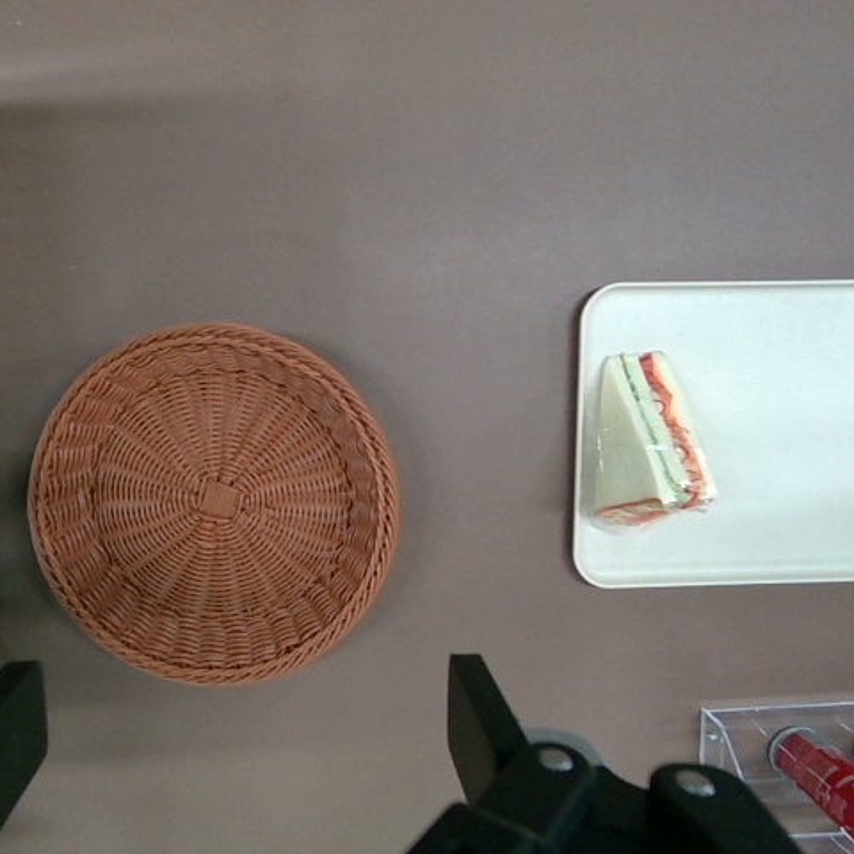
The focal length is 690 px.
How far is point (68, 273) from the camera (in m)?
0.573
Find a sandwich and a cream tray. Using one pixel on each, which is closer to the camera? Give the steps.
Sandwich: pixel (646, 442), depth ~ 52.4 cm
Cream tray: pixel (796, 427), depth ~ 60.0 cm
Compare the depths: 52.4 < 60.0
Closer to the camera: sandwich
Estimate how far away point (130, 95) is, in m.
0.556
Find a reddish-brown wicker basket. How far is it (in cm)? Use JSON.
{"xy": [212, 502], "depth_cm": 58.2}
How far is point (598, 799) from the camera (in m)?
0.100
